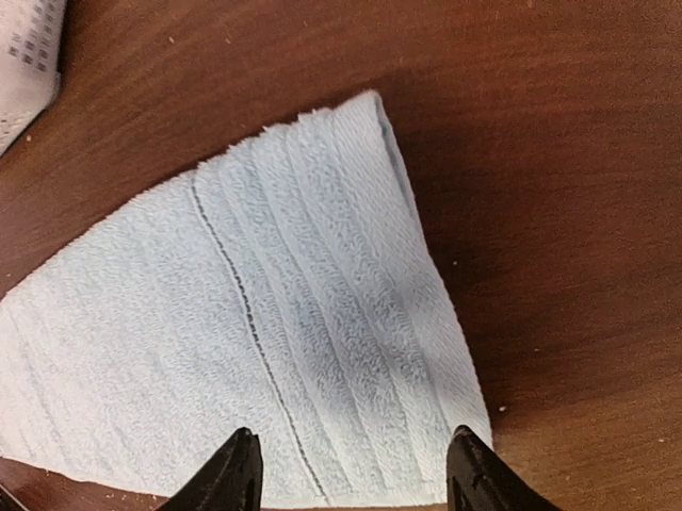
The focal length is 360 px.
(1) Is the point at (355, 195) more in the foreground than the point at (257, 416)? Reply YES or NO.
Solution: YES
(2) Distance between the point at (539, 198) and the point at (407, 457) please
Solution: roughly 10 cm
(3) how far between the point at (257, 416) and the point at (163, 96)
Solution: roughly 15 cm
